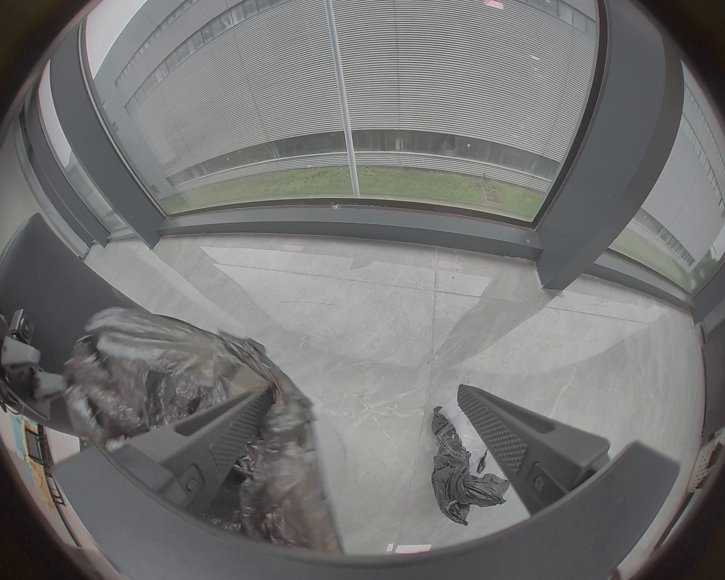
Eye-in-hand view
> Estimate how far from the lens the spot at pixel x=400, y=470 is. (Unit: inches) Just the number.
9.2
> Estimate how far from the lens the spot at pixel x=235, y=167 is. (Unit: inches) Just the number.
16.8
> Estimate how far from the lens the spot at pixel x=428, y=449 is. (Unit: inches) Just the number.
9.6
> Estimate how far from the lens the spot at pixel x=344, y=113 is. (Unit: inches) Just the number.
11.5
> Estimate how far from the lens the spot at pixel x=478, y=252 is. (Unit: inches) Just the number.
15.3
